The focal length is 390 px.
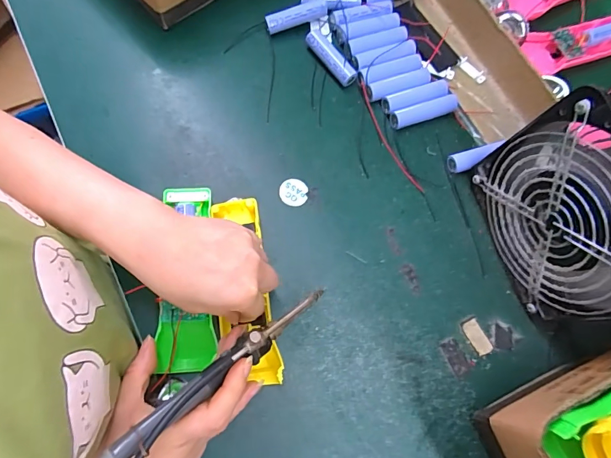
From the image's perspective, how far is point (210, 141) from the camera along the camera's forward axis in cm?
38.0

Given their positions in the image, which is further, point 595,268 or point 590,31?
point 590,31

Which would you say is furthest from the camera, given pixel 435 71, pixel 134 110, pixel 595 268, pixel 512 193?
pixel 435 71

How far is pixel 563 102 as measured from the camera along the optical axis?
282 mm

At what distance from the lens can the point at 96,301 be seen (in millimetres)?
239

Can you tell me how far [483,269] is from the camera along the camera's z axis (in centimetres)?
37.9

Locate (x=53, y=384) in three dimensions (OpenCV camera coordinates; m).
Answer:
(-0.126, 0.078, 0.187)

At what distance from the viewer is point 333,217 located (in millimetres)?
375

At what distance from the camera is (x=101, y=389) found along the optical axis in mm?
229

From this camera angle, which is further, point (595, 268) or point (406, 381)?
point (406, 381)

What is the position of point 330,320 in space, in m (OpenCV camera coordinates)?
(0.021, 0.080, 0.348)

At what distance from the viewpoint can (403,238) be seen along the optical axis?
37.6cm

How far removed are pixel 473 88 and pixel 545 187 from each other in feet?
0.543

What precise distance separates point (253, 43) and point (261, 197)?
0.175 meters

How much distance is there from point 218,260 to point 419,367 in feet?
0.676

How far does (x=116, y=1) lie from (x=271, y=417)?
45.5cm

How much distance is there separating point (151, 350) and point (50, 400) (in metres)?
0.105

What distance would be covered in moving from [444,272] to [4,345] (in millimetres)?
332

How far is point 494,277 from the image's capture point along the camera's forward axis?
1.239 feet

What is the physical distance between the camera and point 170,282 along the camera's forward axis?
0.240 meters

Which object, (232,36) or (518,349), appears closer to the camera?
(518,349)

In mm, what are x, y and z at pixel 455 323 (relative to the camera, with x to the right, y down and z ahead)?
(130, 83, 360)

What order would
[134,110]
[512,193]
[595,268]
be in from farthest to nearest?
1. [134,110]
2. [512,193]
3. [595,268]
